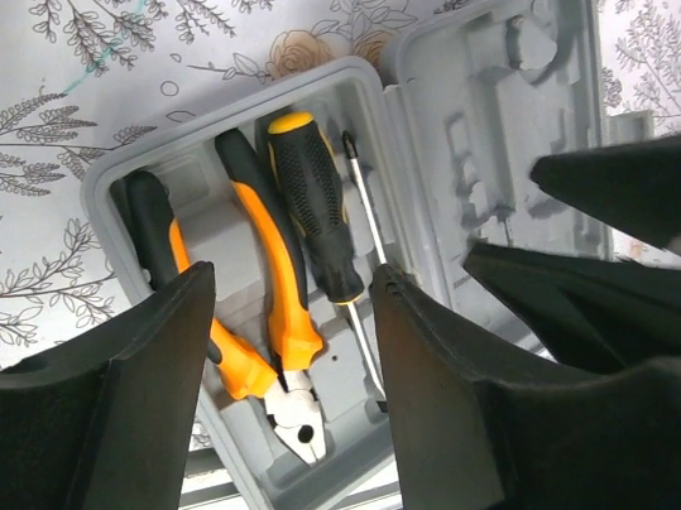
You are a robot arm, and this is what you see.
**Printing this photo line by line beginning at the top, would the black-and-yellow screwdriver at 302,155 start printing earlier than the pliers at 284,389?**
yes

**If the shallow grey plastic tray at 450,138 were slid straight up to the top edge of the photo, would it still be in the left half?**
no

